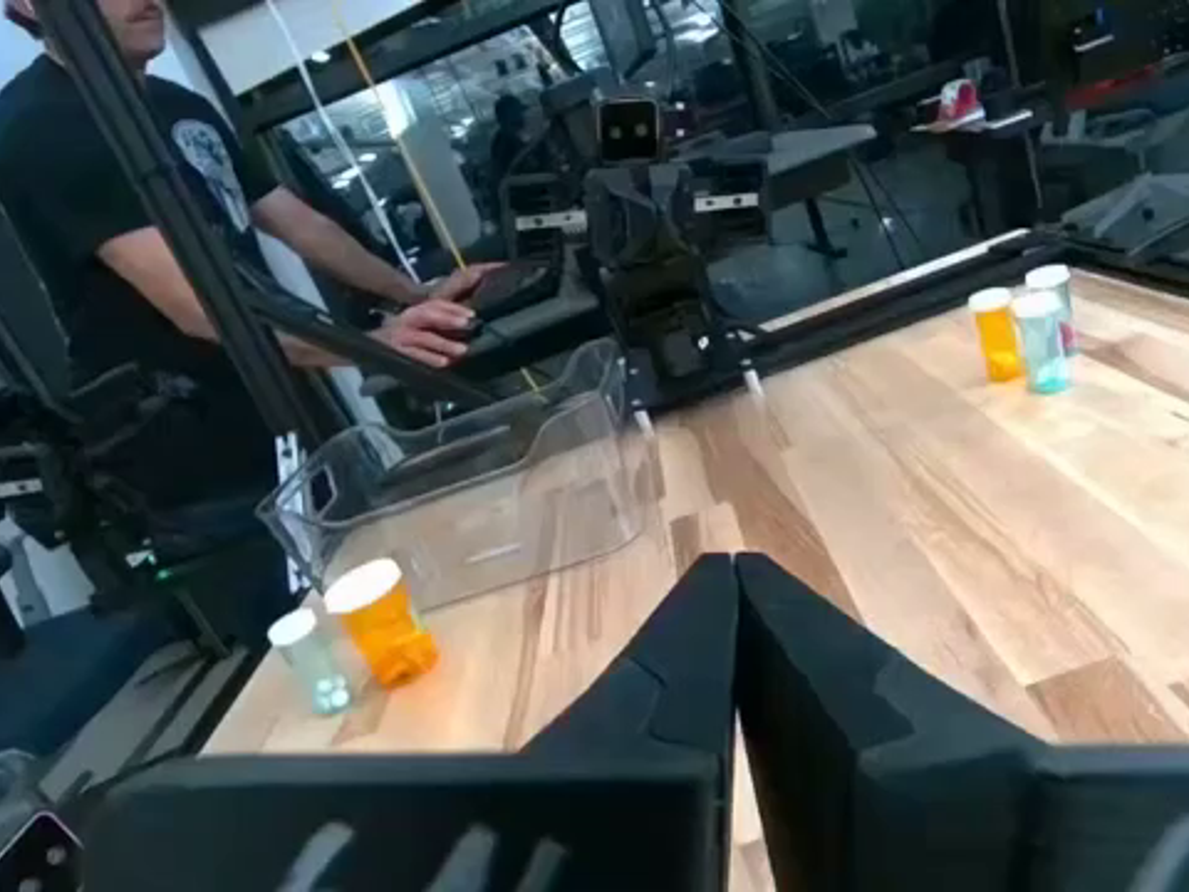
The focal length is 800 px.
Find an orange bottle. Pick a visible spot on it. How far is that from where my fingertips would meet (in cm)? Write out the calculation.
Where the fingertips would meet: pixel (743, 581), depth ≈ 10.9 cm
Orange bottle: pixel (370, 595), depth ≈ 45.2 cm
Ahead = object depth - fingertip depth = 45.2 - 10.9 = 34.3 cm
Right of the fingertips ≈ -17.8 cm
Down from the fingertips ≈ 6.7 cm
Total distance = √(ahead² + right² + down²) = √(34.3² + (-17.8)² + 6.7²) = 39.2 cm
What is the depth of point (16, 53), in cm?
298.0
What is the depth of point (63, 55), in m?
0.64
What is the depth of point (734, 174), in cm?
57.5
